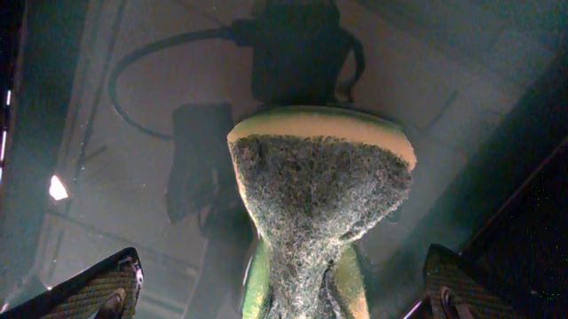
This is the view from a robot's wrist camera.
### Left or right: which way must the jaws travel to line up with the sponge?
Right

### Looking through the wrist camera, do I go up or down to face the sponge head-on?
Up

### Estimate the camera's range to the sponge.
8 cm

